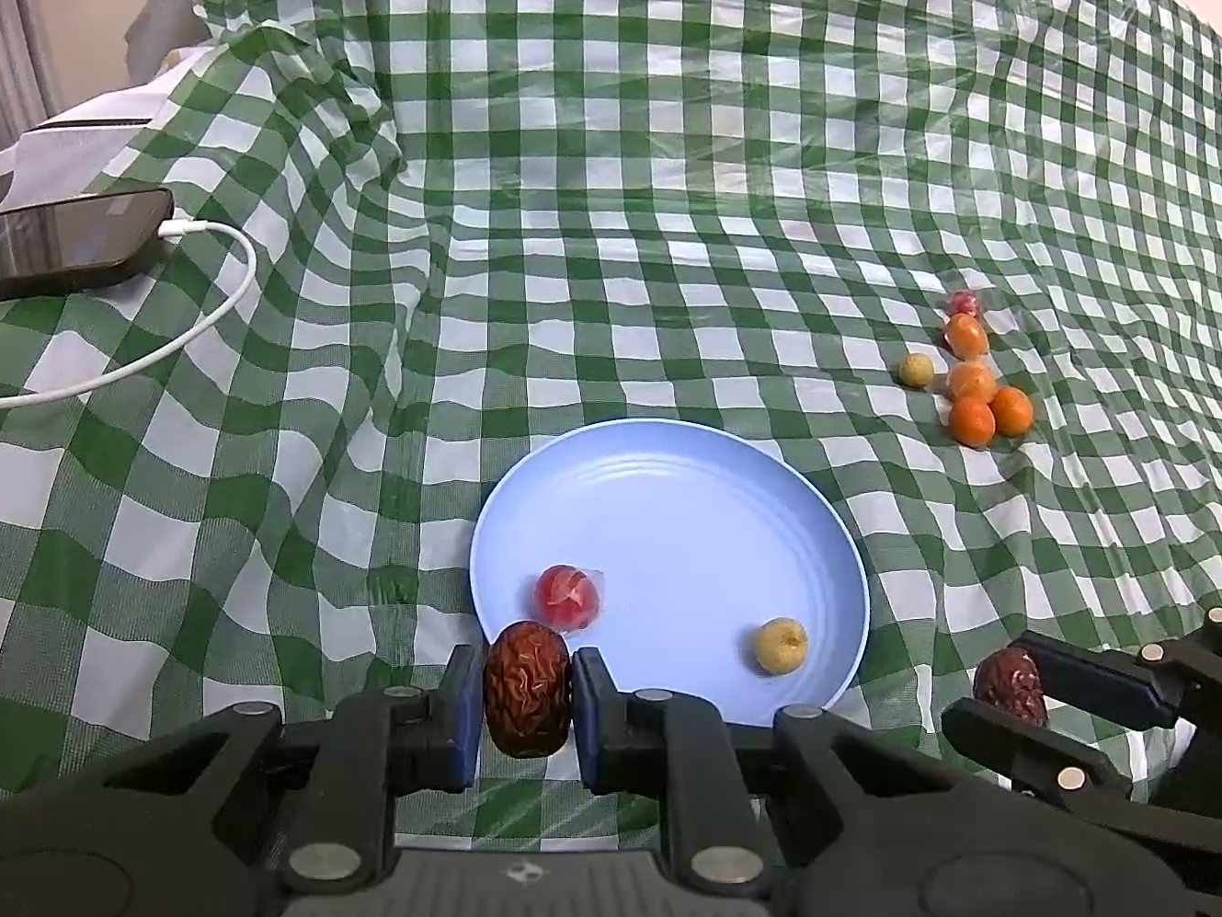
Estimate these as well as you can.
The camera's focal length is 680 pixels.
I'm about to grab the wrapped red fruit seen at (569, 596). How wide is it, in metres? From the image, the width of the wrapped red fruit seen at (569, 596) is estimated at 0.031 metres.
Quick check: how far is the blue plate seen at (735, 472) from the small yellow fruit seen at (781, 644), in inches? The real-world distance between the blue plate seen at (735, 472) and the small yellow fruit seen at (781, 644) is approximately 4.5 inches.
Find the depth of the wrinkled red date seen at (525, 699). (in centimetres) In camera coordinates, the wrinkled red date seen at (525, 699) has a depth of 13.1 centimetres.
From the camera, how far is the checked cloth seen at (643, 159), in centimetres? The checked cloth seen at (643, 159) sits 58.4 centimetres from the camera.
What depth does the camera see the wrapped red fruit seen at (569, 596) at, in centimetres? From the lens, the wrapped red fruit seen at (569, 596) is about 30.8 centimetres away.
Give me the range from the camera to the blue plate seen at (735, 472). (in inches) In camera coordinates, the blue plate seen at (735, 472) has a depth of 14.8 inches.
